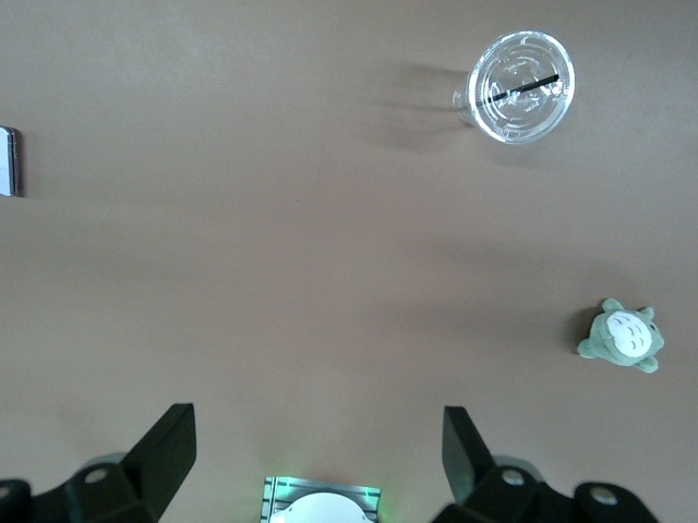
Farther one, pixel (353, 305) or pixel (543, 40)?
Pixel (353, 305).
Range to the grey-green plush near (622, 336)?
0.556 meters.
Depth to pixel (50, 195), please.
0.556 meters.
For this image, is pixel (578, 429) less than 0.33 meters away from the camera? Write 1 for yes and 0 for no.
0
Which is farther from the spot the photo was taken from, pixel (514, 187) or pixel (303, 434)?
Pixel (303, 434).
